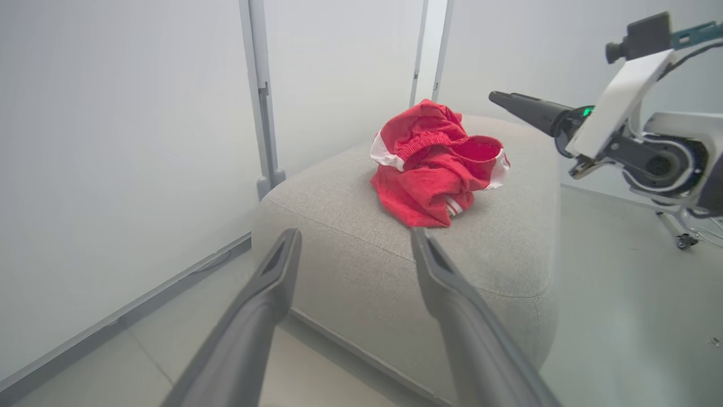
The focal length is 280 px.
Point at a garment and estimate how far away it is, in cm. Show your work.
Pixel: (440, 164)
Edge pixels: (396, 116), (468, 207)
Span in the image = √((468 - 396)² + (207 - 116)²) = 116 px
Actual span ≈ 18.4 cm
Distance = focal length · actual span / span in the image = 280 · 18.4 / 116 = 44.4 cm
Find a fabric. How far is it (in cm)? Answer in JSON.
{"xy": [357, 294], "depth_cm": 43.9}
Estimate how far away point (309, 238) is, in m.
0.474
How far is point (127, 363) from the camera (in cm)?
54.7
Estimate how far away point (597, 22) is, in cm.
97.5
